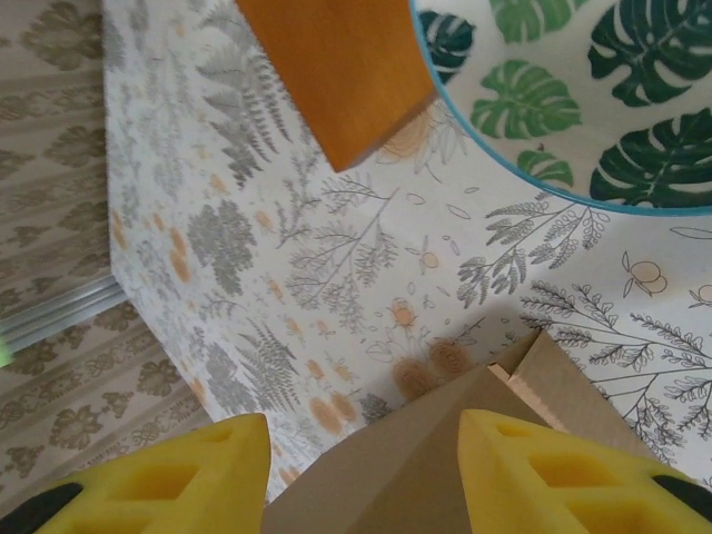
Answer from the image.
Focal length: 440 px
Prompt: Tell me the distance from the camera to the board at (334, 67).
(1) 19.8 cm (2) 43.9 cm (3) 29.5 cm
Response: (1) 19.8 cm

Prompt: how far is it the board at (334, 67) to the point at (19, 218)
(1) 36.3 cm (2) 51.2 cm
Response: (2) 51.2 cm

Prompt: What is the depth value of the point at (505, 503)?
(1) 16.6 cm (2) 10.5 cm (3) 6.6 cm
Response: (3) 6.6 cm

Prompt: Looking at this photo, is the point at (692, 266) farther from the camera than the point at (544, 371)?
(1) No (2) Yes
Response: (1) No

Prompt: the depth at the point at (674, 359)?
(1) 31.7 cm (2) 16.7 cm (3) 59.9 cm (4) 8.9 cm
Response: (2) 16.7 cm

